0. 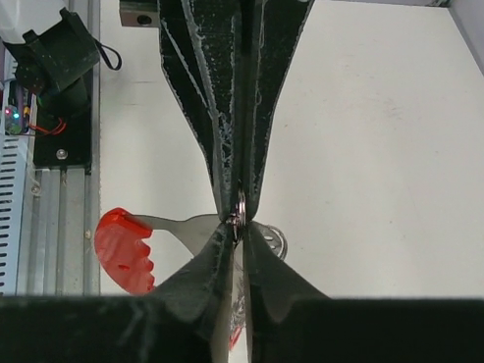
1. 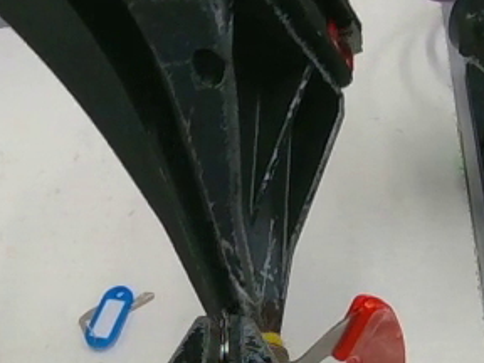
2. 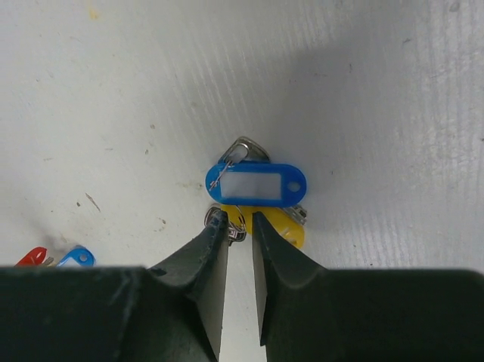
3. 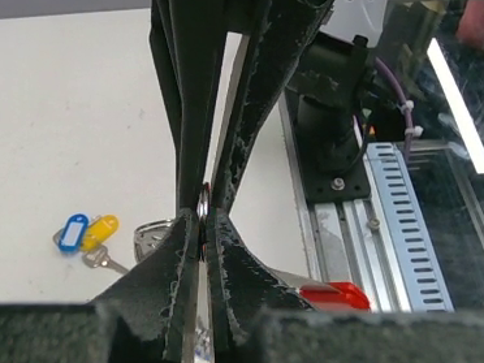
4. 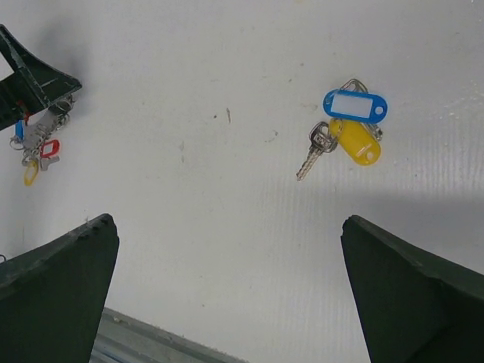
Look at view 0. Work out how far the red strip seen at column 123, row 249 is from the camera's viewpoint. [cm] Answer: 18.3 centimetres
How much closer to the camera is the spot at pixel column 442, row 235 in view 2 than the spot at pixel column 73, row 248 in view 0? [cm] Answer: 32.7 centimetres
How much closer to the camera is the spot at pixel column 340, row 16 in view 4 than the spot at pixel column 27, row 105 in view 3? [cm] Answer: 30.7 centimetres
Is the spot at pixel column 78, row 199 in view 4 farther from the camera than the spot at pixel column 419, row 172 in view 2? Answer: Yes
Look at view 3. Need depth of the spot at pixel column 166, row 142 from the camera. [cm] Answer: 58.7 centimetres
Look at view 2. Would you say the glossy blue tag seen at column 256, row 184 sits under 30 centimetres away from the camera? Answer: Yes
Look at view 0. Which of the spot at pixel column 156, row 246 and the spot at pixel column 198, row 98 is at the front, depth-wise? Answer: The spot at pixel column 198, row 98
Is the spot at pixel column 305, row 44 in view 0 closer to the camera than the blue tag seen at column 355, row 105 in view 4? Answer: No
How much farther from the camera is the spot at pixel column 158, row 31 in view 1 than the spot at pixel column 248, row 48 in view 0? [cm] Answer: 3.1 centimetres
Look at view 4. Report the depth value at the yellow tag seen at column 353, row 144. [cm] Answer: 30.2 centimetres
